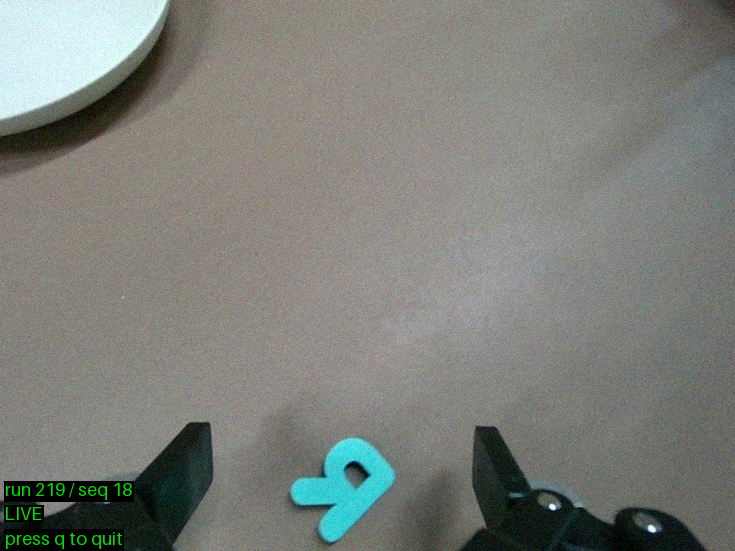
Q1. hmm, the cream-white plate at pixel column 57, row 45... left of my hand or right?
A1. Left.

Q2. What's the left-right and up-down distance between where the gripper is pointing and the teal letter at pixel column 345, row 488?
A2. Right 0.1 centimetres / down 1.3 centimetres.

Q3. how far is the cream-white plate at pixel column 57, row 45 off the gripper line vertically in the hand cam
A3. Up 18.6 centimetres.

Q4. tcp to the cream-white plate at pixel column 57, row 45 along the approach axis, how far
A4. Approximately 10.1 centimetres.

